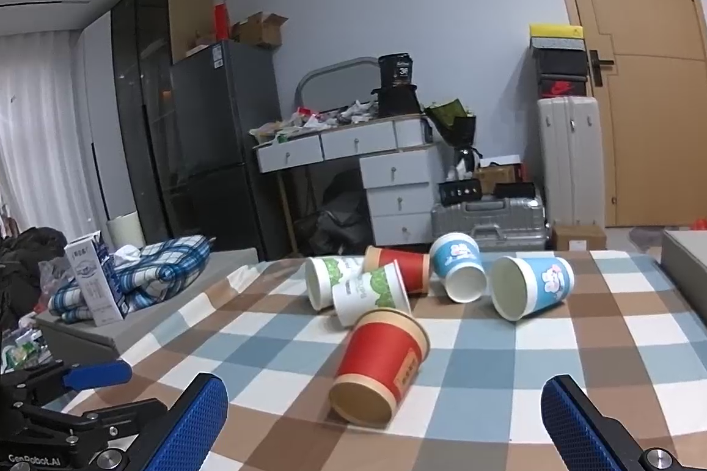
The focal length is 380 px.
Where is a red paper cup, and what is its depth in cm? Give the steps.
Position in the image: (387, 352)
Endpoints: (347, 421), (405, 313)
Apparent size = √((405 - 347)² + (421 - 313)²) = 123 px
Actual size ≈ 10.1 cm
Distance = focal length · actual size / apparent size = 380 · 10.1 / 123 = 31.2 cm
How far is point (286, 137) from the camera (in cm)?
188.6
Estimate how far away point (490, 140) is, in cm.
199.2
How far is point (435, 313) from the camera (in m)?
0.45
